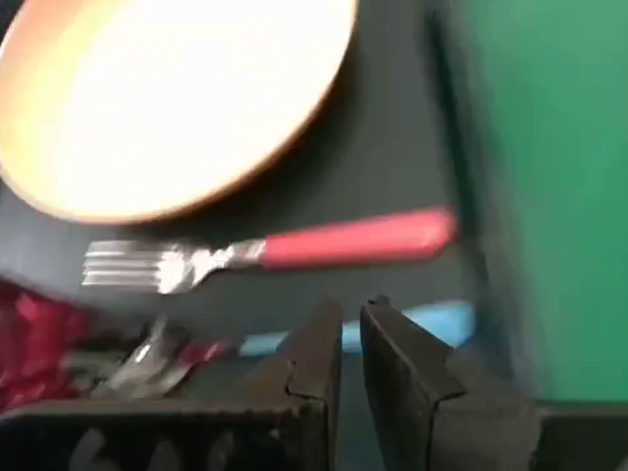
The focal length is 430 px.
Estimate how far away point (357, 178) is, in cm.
27.1
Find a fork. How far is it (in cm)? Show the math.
Location: (280, 249)
Opposite edges: (83, 272), (452, 236)
Size in pixels = √((452 − 83)² + (272 − 236)²) = 371 px
Actual size ≈ 23.8 cm
Distance from the camera = focal length × actual size ÷ size in pixels = 430 × 23.8 ÷ 371 = 27.6 cm
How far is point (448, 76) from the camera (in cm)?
28.6
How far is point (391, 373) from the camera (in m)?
0.074
